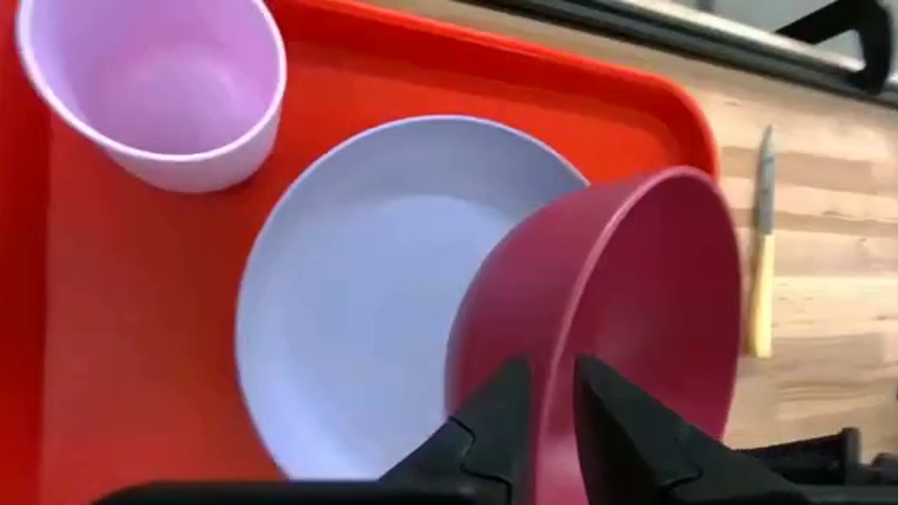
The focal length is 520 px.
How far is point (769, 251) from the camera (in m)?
0.467
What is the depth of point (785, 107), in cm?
49.3
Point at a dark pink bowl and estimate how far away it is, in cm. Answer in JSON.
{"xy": [643, 320], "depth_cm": 20.7}
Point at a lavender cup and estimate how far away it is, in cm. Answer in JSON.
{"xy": [152, 83], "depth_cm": 26.1}
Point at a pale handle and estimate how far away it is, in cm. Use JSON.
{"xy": [762, 264], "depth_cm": 46.4}
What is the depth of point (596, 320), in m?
0.203
